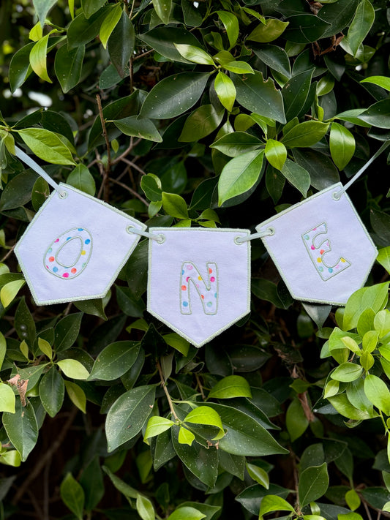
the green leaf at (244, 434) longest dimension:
10.0 cm
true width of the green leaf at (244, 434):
4.5 cm
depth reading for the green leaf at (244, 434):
82.6 cm
